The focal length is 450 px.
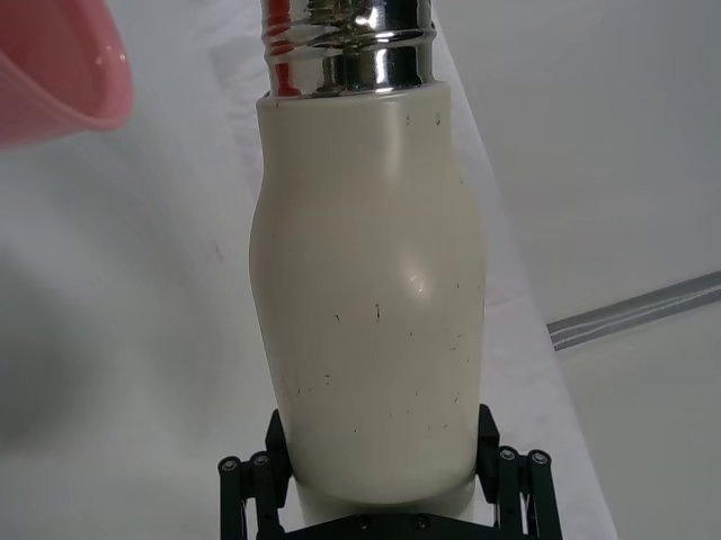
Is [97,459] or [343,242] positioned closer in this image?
[343,242]

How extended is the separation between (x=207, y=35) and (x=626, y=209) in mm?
689

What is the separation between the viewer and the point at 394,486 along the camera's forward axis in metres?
0.135

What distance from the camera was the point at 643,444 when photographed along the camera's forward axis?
0.732 m

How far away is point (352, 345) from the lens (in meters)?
0.113

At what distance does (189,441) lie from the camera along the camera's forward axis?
25.4cm

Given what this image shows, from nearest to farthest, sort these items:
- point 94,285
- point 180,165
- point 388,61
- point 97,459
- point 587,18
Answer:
1. point 388,61
2. point 97,459
3. point 94,285
4. point 180,165
5. point 587,18

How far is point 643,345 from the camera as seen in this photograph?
28.88 inches

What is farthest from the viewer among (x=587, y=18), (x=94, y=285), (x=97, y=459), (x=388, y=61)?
(x=587, y=18)

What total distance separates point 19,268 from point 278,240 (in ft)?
0.459

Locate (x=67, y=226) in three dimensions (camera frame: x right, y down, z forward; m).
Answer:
(-0.146, -0.025, 0.215)

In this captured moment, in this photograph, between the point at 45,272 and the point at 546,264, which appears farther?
the point at 546,264

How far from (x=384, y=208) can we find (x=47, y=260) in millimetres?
174

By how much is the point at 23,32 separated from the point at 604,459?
0.876 metres

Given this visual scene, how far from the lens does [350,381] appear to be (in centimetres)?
11.9

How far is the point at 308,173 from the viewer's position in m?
0.101

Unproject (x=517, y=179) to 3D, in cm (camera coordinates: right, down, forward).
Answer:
(25.2, -16.2, 73.2)

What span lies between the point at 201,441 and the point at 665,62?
819mm

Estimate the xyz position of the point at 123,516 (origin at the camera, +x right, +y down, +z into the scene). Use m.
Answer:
(-0.104, 0.103, 0.189)

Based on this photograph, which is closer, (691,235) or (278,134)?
(278,134)

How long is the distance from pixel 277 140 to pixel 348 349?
0.054 meters

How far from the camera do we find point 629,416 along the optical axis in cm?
73.6

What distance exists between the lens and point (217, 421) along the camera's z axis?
29.3cm
